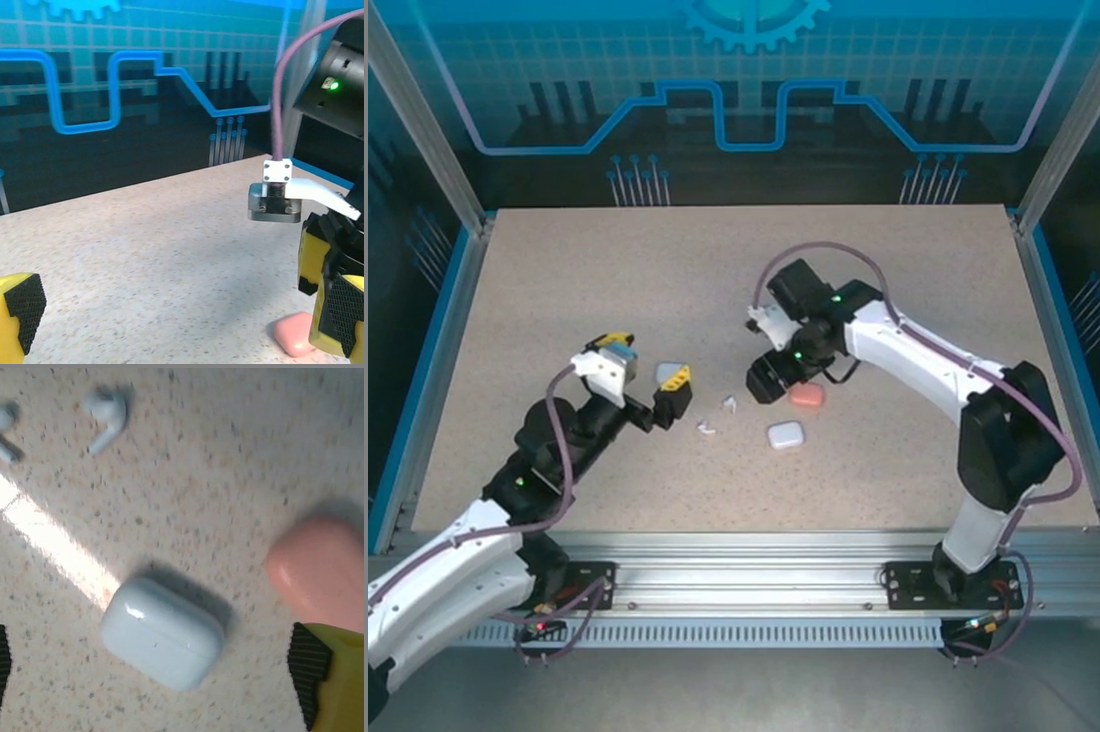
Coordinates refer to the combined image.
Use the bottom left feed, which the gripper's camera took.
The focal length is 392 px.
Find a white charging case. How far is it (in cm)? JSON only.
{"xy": [160, 630], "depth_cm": 18.8}
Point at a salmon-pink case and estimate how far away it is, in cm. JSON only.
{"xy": [337, 575], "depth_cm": 16.6}
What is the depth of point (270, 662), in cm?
19.9
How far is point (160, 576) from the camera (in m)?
0.206
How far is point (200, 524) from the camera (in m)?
0.198
